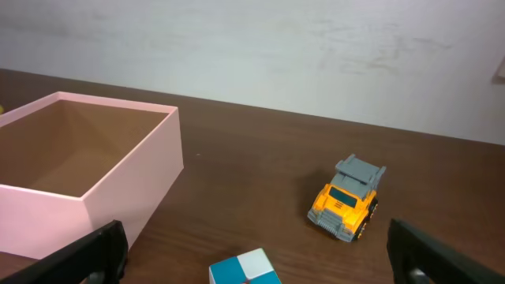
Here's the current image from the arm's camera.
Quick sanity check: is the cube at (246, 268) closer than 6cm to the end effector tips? nope
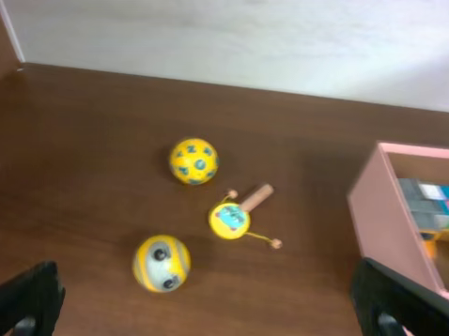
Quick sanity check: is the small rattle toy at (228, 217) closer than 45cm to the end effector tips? yep
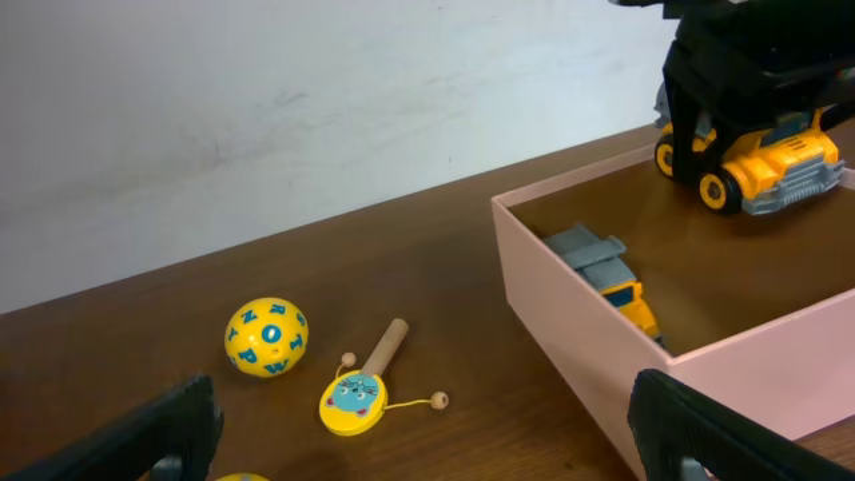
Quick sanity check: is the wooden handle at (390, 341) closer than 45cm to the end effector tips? yep
